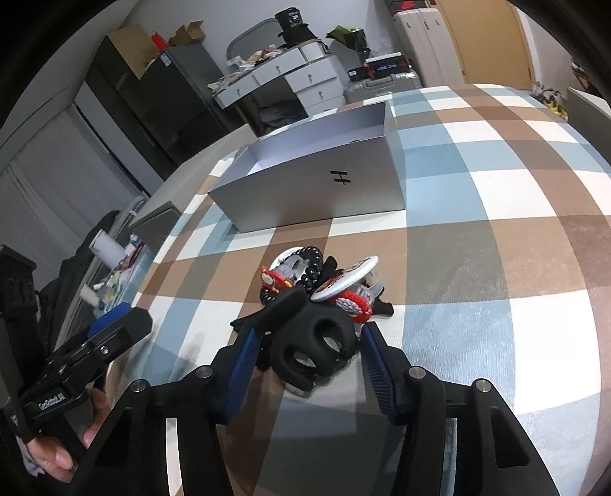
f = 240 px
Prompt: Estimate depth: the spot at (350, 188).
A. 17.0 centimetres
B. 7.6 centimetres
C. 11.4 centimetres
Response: A

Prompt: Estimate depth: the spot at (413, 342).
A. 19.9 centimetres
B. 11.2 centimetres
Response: B

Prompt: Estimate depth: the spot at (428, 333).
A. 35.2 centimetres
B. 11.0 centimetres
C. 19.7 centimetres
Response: B

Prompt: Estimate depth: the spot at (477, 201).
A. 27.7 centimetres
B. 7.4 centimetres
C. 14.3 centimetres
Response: C

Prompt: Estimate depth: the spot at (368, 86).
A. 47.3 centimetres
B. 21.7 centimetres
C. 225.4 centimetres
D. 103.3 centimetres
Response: D

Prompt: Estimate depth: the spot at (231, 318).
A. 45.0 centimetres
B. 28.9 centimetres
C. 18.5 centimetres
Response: C

